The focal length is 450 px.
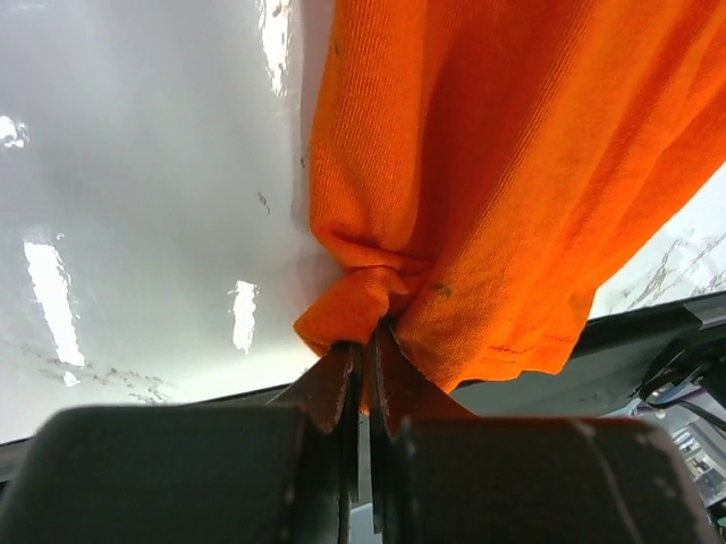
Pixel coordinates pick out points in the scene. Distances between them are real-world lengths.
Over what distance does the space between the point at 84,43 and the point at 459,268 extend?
0.098 metres

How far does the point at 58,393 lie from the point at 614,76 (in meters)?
0.165

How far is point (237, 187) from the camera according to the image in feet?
0.327

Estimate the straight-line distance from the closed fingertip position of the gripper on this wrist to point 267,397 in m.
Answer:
0.046

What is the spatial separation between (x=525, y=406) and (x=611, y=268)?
138 millimetres

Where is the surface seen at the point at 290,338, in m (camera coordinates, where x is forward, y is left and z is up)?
(0.145, 0.026, -0.021)

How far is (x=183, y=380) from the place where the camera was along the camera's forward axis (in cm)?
13.8

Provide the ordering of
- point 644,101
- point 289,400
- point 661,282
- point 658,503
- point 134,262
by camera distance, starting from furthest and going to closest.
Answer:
point 661,282
point 644,101
point 134,262
point 289,400
point 658,503

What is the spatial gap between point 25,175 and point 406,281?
95mm

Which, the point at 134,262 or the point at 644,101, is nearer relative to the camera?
the point at 134,262

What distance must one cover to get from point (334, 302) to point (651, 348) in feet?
0.951

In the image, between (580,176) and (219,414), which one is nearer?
(219,414)

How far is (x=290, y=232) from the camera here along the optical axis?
11.5 centimetres

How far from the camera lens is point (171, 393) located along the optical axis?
140 mm

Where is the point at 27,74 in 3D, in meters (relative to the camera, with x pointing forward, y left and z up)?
(0.071, 0.055, 0.032)

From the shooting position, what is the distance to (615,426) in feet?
0.109

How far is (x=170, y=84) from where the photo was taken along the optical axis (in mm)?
80

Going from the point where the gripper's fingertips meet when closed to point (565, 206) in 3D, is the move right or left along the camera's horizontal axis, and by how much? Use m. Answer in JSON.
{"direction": "right", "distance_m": 0.058}

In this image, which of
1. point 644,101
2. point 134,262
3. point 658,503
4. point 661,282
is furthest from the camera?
point 661,282

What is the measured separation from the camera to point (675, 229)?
0.207m

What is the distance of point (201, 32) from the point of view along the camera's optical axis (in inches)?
3.00

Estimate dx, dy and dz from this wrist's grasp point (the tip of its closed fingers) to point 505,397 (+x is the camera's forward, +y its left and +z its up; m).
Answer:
(0.112, -0.082, -0.054)

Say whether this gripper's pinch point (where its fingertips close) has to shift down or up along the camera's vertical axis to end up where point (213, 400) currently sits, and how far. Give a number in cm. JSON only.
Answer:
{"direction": "down", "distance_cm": 2.5}

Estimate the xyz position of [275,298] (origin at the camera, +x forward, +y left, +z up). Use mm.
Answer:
(129, 27, -7)

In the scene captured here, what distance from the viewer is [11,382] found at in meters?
0.111

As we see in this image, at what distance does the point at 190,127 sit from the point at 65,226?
3.3 centimetres

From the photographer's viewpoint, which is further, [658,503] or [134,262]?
[134,262]
